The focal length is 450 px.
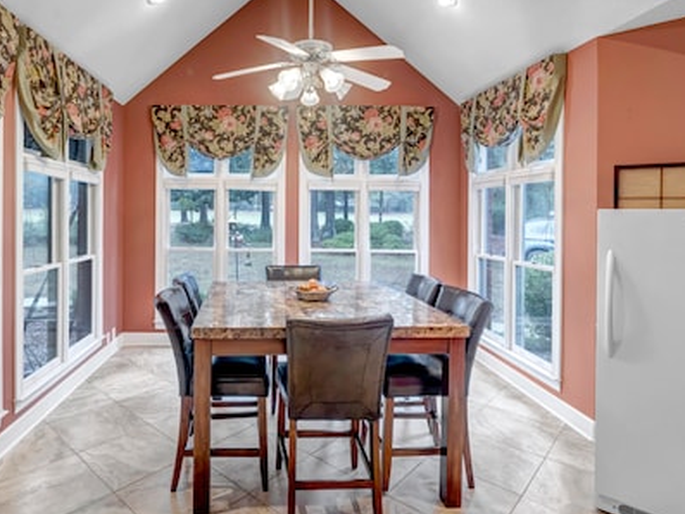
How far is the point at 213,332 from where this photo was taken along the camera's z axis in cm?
205

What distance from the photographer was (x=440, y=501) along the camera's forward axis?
2464 mm

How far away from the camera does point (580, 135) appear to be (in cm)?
331

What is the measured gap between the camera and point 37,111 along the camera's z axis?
2.48 meters

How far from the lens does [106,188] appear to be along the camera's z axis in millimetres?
4011

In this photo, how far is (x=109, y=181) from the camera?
13.4ft

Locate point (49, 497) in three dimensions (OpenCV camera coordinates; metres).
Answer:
(-1.48, 1.21, 2.13)

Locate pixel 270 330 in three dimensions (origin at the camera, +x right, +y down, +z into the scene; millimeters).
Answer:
(-357, 340, 2118)

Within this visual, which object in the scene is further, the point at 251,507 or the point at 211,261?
the point at 211,261

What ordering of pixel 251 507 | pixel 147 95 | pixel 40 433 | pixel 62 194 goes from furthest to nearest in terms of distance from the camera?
1. pixel 147 95
2. pixel 62 194
3. pixel 40 433
4. pixel 251 507

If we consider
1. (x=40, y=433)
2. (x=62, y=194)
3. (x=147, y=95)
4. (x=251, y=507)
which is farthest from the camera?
(x=147, y=95)

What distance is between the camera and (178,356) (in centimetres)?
221

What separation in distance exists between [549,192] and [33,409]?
4107 mm

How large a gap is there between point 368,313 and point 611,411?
3.98ft

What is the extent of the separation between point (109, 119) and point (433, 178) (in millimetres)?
3364

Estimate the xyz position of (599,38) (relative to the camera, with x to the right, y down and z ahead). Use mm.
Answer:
(1595, -1405, 3094)

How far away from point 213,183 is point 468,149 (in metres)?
2.67

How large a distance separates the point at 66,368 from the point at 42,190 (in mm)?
1394

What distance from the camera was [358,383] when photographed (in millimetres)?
2083

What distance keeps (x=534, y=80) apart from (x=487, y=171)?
117 cm

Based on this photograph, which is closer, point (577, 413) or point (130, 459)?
point (130, 459)

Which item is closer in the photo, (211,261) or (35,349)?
(35,349)

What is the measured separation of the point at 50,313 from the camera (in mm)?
3173
